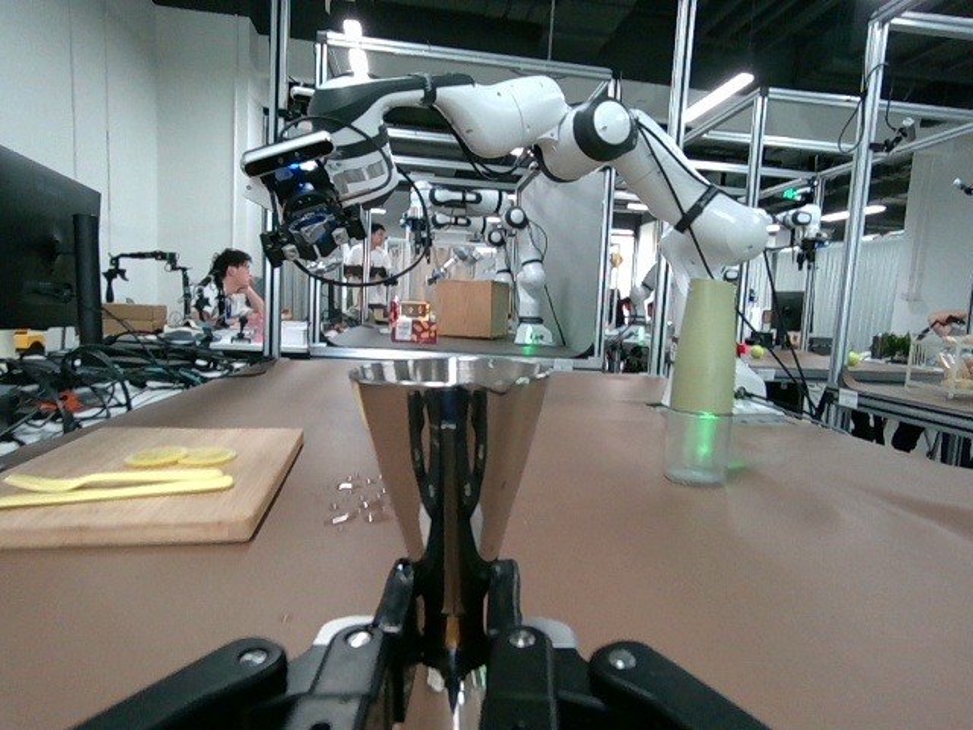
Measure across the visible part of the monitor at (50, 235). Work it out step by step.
True size ≈ 30.8 cm
Edge pixels: (50, 169), (50, 326)
Size in pixels = 326 - 169 = 157 px
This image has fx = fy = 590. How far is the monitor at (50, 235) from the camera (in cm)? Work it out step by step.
Distance = focal length * true size / size in pixels = 590 * 30.8 / 157 = 115.7 cm
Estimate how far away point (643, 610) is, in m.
0.378
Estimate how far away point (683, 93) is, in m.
1.732
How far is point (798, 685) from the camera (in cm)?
30.8
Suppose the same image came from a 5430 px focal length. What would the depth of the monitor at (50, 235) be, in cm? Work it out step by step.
Distance = focal length * true size / size in pixels = 5430 * 30.8 / 157 = 1065.2 cm
